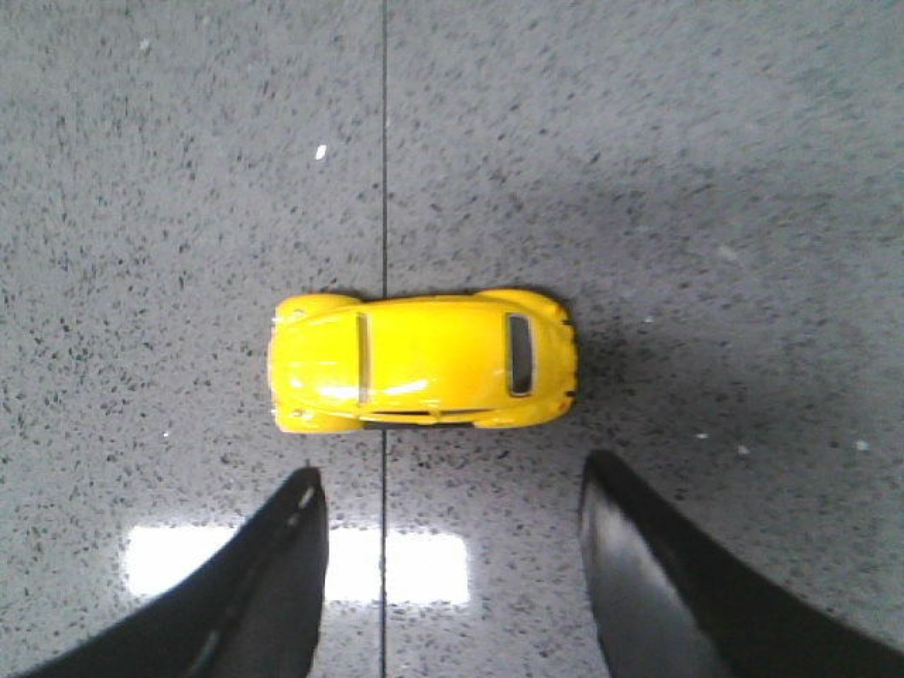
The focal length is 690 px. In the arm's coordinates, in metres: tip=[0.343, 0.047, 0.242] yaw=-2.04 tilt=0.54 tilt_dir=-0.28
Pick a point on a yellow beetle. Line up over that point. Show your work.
Yellow beetle: at (485, 359)
Where the gripper would land: (504, 474)
Offset right in the picture ≈ -0.003 m
Offset up in the picture ≈ 0.037 m
Picture right, in the arm's axes = (cos(yaw), sin(yaw)) = (cos(-2.04), sin(-2.04)) = (-0.452, -0.892)
Picture up, in the arm's axes = (-sin(yaw), cos(yaw)) = (0.892, -0.452)
Move = offset right × picture right + offset up × picture up = -0.003 × (-0.452, -0.892) + 0.037 × (0.892, -0.452) = (0.034, -0.014) m
Goal = tip + move = (0.343, 0.047) + (0.034, -0.014) = (0.377, 0.033) m
Length of the move = √(0.034² + (-0.014)²) = 0.037 m
Lined up already (within 0.02 m)? 0.037 ≥ 0.02, so no
